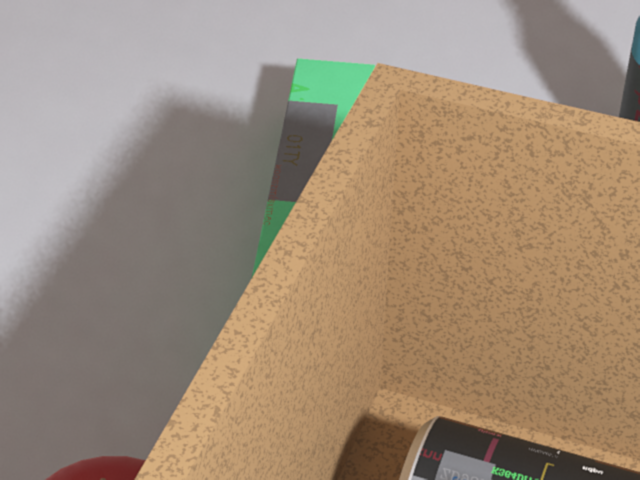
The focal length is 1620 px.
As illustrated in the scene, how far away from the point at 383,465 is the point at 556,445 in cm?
7.7

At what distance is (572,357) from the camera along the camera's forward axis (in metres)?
0.68

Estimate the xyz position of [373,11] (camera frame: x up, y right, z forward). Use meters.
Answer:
(0.136, 0.032, 0.964)

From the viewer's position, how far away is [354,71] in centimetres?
85.6

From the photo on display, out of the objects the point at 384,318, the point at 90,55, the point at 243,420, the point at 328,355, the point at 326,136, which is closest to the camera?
the point at 243,420

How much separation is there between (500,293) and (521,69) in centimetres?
28.4

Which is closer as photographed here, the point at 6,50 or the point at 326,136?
the point at 326,136

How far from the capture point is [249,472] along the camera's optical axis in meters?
0.55

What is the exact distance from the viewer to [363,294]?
649mm

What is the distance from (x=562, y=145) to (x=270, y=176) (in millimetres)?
264

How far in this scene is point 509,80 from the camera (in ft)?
3.00

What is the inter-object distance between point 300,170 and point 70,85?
17.8 cm

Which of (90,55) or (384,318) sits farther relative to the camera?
(90,55)

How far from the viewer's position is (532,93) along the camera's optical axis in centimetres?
90.7

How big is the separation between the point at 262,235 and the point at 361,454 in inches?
4.66

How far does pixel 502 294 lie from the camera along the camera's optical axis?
26.36 inches

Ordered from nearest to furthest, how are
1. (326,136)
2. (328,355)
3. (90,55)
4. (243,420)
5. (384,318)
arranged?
(243,420), (328,355), (384,318), (326,136), (90,55)

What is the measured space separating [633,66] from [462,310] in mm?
186

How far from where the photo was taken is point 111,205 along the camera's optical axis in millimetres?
827

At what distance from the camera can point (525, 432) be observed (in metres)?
0.71

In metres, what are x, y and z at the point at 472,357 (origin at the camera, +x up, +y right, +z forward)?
(-0.051, 0.066, 0.699)

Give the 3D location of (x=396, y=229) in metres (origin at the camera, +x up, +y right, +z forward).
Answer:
(0.004, 0.032, 0.667)

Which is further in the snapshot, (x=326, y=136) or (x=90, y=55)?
(x=90, y=55)
